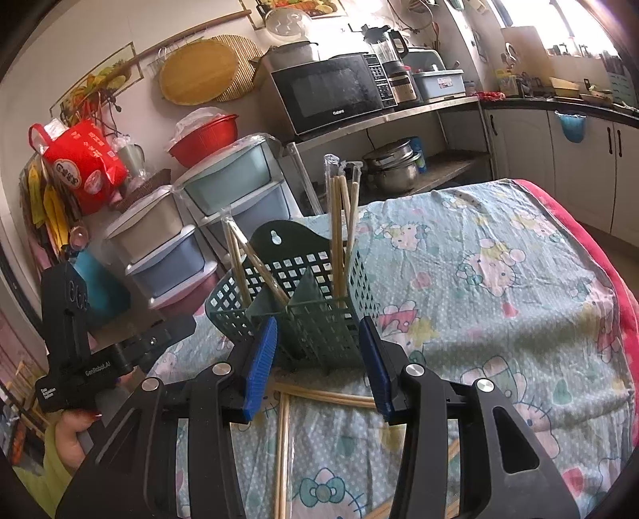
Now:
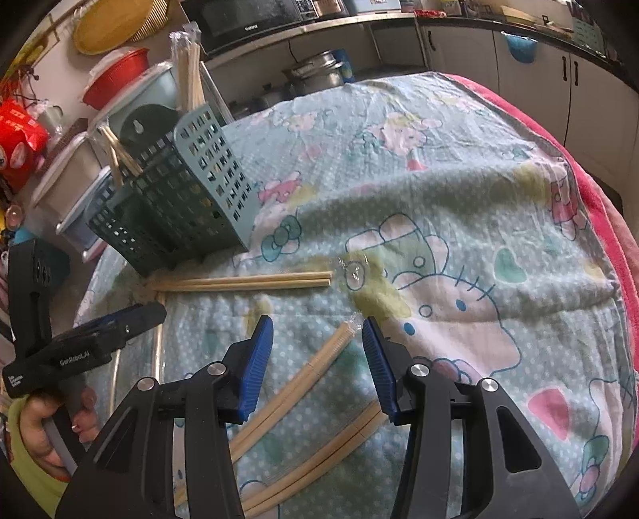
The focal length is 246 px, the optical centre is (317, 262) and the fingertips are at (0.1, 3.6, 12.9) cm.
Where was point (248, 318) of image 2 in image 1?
[383, 431]
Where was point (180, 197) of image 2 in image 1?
[332, 329]
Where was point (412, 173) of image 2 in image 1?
[508, 321]
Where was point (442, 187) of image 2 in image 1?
[528, 334]
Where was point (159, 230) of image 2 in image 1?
[294, 343]
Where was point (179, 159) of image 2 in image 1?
[347, 307]
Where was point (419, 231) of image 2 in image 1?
[509, 369]
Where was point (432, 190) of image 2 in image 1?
[521, 337]
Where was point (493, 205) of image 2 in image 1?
[559, 344]
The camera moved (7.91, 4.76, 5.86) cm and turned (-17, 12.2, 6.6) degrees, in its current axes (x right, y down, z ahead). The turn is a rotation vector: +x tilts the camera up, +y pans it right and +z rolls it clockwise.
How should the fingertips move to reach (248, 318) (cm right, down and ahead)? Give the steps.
Match in image 1: (383, 431)
Lens distortion: too large to triangulate
Depth by eye ≈ 16.5 cm
Right of the camera ≈ -4.9 cm
Down from the camera ≈ 4.0 cm
Offset = (right, down, depth) − fingertips = (-4.9, 4.0, 16.5) − (0.1, 3.6, 12.9) = (-5.0, 0.4, 3.6) cm
Between the fingers? no
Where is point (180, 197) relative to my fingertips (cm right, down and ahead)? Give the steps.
Match in image 1: (332, 329)
Lens distortion: too large to triangulate
Depth by eye ≈ 16.9 cm
Right of the camera ≈ -10.9 cm
Down from the camera ≈ -5.2 cm
Offset = (right, down, depth) − fingertips = (-10.9, -5.2, 16.9) − (0.1, 3.6, 12.9) = (-11.0, -8.8, 4.0) cm
Between the fingers? no
